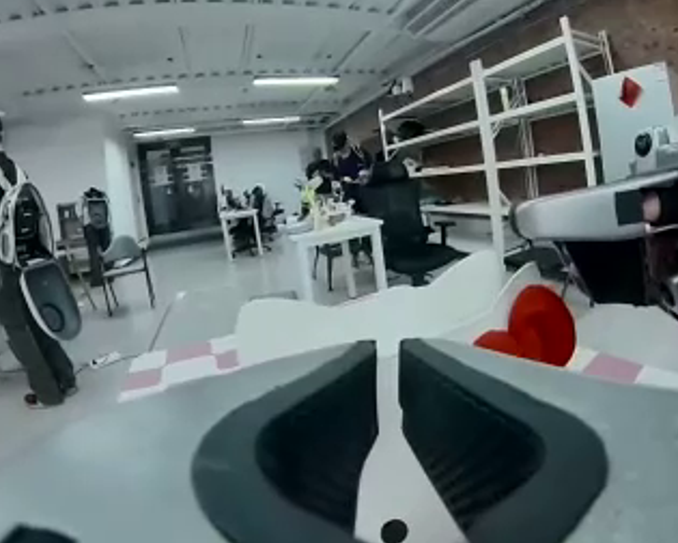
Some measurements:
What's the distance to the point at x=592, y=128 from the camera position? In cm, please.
Approximately 204.7 cm.
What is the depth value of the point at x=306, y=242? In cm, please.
The camera is 197.5 cm from the point at x=306, y=242.
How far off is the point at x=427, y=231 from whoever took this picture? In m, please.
The depth is 2.801 m.
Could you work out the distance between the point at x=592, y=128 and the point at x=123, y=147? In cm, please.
Roughly 689.0 cm in a straight line.
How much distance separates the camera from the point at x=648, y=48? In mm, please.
1447 mm from the camera.
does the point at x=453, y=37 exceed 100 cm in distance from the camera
Yes
